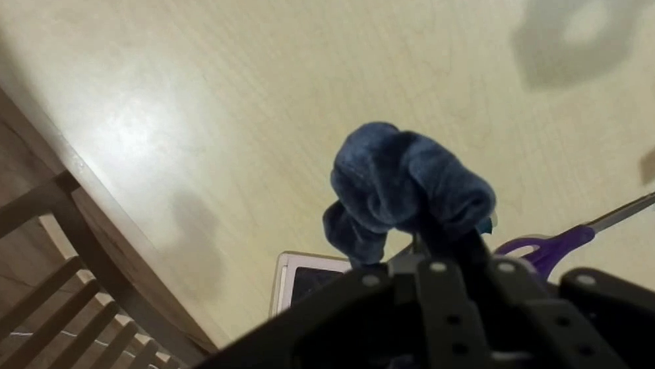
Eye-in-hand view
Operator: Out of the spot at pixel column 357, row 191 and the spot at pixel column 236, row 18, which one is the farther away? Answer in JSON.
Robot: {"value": "spot at pixel column 236, row 18"}
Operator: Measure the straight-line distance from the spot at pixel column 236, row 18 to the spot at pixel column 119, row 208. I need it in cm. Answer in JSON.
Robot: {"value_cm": 22.4}
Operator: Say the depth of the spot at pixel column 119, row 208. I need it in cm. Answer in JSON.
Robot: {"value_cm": 50.6}
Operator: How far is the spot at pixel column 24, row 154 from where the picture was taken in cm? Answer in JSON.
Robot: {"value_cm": 133.8}
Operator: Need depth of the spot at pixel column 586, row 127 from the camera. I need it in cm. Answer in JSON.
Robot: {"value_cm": 46.3}
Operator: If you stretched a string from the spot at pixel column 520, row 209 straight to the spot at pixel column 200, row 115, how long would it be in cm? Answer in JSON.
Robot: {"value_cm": 33.4}
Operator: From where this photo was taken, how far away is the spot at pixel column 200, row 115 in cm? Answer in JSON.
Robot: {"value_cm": 47.2}
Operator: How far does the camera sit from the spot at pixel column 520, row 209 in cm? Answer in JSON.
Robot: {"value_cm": 49.1}
